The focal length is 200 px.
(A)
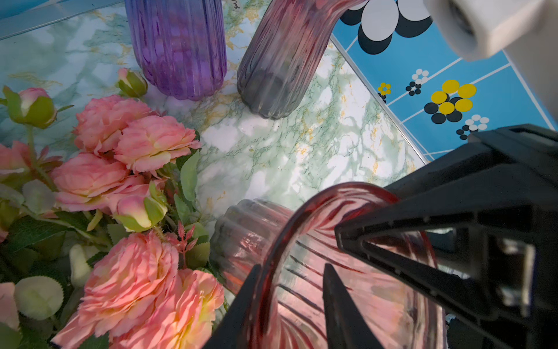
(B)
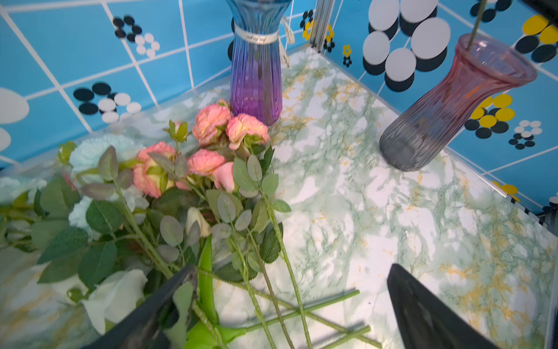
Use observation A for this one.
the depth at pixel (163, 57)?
21 cm
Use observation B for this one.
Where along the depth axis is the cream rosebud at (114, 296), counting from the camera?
20 cm
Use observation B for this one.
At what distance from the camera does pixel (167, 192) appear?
29 cm
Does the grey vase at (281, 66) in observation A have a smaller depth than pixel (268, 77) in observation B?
Yes
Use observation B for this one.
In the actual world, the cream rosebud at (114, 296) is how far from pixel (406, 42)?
69 cm
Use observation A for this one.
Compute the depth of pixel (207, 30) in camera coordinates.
20 cm
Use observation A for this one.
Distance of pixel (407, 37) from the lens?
41 cm
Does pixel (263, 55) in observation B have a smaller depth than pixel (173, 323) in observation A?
No
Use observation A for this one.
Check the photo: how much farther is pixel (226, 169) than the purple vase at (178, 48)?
7 cm
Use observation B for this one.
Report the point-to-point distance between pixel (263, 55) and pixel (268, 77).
4 cm
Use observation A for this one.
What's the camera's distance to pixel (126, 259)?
15 cm
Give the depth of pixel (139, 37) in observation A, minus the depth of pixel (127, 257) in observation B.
-4 cm
